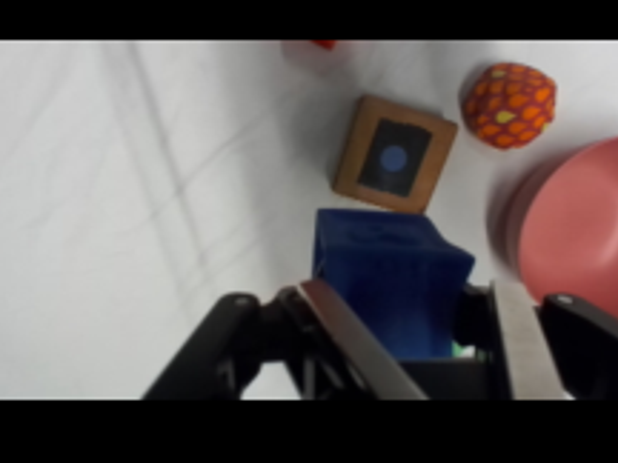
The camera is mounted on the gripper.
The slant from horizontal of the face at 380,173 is 1 degree.
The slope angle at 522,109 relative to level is 18 degrees.
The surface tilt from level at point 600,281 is 21 degrees.
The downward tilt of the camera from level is 75 degrees.
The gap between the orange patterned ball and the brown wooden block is 17 millimeters.
